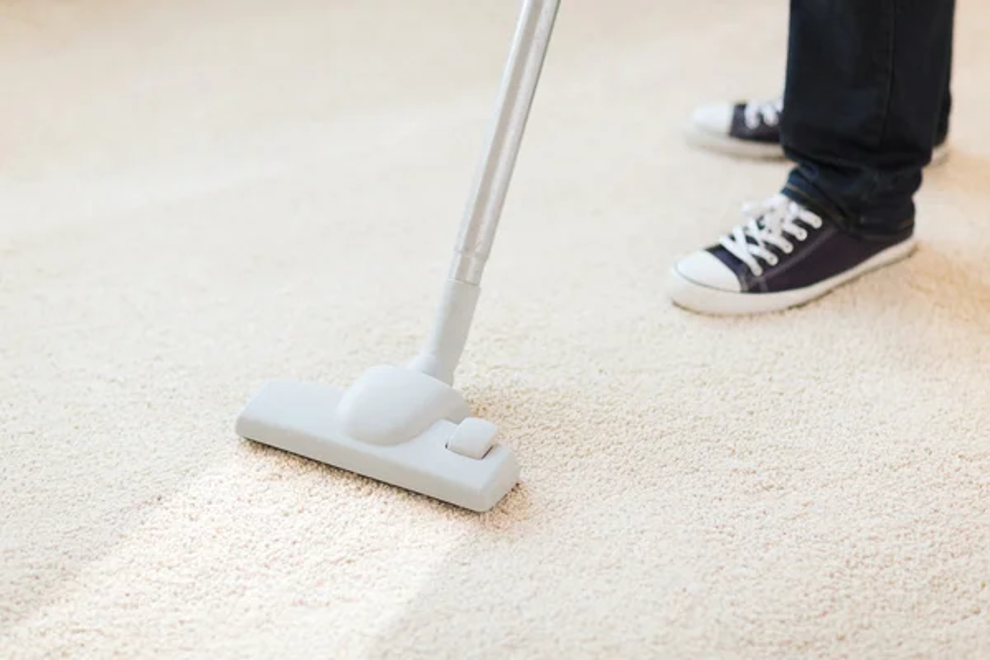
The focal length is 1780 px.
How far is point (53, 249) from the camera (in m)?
1.678
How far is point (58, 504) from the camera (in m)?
1.367
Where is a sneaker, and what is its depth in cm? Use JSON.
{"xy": [754, 129], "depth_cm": 190.7}
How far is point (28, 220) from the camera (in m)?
1.733
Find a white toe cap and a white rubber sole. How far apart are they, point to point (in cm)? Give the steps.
White toe cap: at (708, 273), depth ≈ 161.9 cm
White rubber sole: at (764, 149), depth ≈ 191.3 cm
Gap in the image plane ≈ 17.1 cm
Depth gap = 191.3 - 161.9 = 29.4 cm
Total distance = sqrt(gap in the image plane^2 + depth gap^2) = sqrt(17.1^2 + 29.4^2) = 34.0 cm
